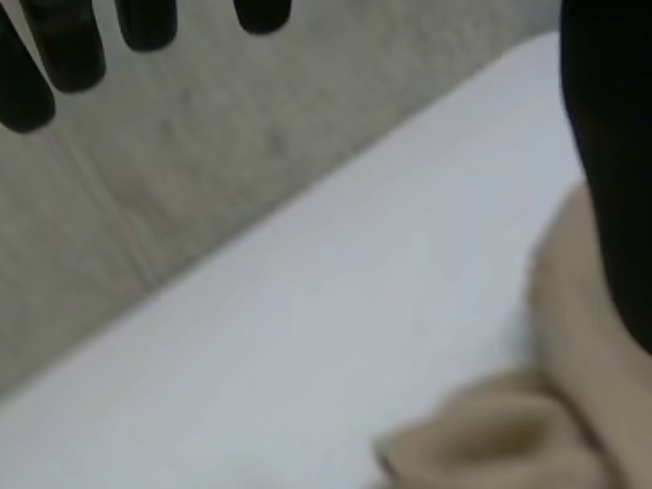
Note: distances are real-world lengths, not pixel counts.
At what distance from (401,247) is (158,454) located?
0.893ft

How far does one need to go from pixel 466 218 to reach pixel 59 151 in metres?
0.394

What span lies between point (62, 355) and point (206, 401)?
23.8 cm

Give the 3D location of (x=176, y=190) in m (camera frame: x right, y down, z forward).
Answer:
(-0.167, -0.059, 0.766)

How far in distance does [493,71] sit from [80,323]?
629 mm

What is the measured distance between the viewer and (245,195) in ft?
2.670

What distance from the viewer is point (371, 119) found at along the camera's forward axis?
90.2 centimetres

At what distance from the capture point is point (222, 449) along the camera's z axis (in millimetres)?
462

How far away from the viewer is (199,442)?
0.480 meters

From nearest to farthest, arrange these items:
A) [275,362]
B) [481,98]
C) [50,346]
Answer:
[275,362]
[50,346]
[481,98]

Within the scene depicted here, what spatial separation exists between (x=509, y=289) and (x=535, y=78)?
0.447m

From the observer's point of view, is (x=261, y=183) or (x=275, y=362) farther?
(x=261, y=183)

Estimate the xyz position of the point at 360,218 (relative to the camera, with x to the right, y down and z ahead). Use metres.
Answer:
(0.034, -0.025, 0.708)

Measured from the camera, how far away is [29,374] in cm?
66.5

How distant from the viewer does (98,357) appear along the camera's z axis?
2.130ft

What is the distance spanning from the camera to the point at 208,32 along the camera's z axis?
763 mm

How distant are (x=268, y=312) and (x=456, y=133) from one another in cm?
33.5

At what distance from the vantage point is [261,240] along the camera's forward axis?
2.472 feet

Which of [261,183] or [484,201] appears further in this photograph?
[261,183]

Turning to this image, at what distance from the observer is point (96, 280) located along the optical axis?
27.76 inches

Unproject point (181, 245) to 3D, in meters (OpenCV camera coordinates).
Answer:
(-0.163, 0.001, 0.774)

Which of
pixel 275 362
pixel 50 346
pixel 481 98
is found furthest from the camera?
pixel 481 98
